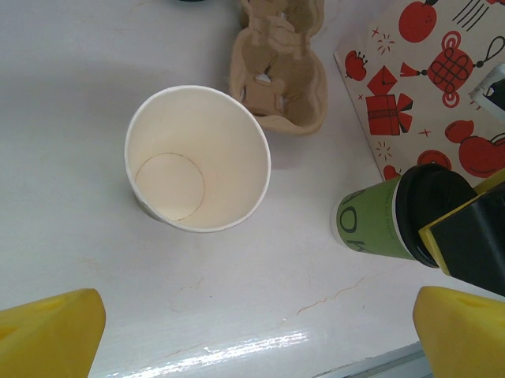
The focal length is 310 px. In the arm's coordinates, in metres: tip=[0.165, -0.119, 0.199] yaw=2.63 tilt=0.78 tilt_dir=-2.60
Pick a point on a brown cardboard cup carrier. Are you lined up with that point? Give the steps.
Brown cardboard cup carrier: at (280, 63)
Going straight down, the gripper lands at: (159, 271)
Offset right in the picture ≈ 0.107 m
Offset up in the picture ≈ 0.208 m
Picture right, in the arm's axes = (cos(yaw), sin(yaw)) = (cos(2.63), sin(2.63)) = (-0.872, 0.490)
Picture up, in the arm's axes = (-sin(yaw), cos(yaw)) = (-0.490, -0.872)
Move = offset right × picture right + offset up × picture up = 0.107 × (-0.872, 0.490) + 0.208 × (-0.490, -0.872) = (-0.195, -0.129) m
Goal = tip + move = (0.165, -0.119) + (-0.195, -0.129) = (-0.030, -0.248) m
Length of the move = √((-0.195)² + (-0.129)²) = 0.234 m
Lined up (within 0.02 m)? 0.234 ≥ 0.02, so no
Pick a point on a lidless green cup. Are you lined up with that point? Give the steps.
Lidless green cup: at (197, 157)
Going straight down, the gripper lands at: (159, 271)
Offset right in the picture ≈ 0.024 m
Offset up in the picture ≈ 0.097 m
Picture right, in the arm's axes = (cos(yaw), sin(yaw)) = (cos(2.63), sin(2.63)) = (-0.872, 0.490)
Picture up, in the arm's axes = (-sin(yaw), cos(yaw)) = (-0.490, -0.872)
Move = offset right × picture right + offset up × picture up = 0.024 × (-0.872, 0.490) + 0.097 × (-0.490, -0.872) = (-0.068, -0.073) m
Goal = tip + move = (0.165, -0.119) + (-0.068, -0.073) = (0.097, -0.192) m
Length of the move = √((-0.068)² + (-0.073)²) = 0.100 m
Lined up (within 0.02 m)? 0.100 ≥ 0.02, so no
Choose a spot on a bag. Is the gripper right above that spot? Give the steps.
Bag: at (434, 71)
Going straight down, the gripper lands at: (159, 271)
Offset right in the picture ≈ 0.223 m
Offset up in the picture ≈ 0.180 m
Picture right, in the arm's axes = (cos(yaw), sin(yaw)) = (cos(2.63), sin(2.63)) = (-0.872, 0.490)
Picture up, in the arm's axes = (-sin(yaw), cos(yaw)) = (-0.490, -0.872)
Move = offset right × picture right + offset up × picture up = 0.223 × (-0.872, 0.490) + 0.180 × (-0.490, -0.872) = (-0.283, -0.048) m
Goal = tip + move = (0.165, -0.119) + (-0.283, -0.048) = (-0.118, -0.167) m
Length of the move = √((-0.283)² + (-0.048)²) = 0.287 m
Lined up (within 0.02 m)? 0.287 ≥ 0.02, so no
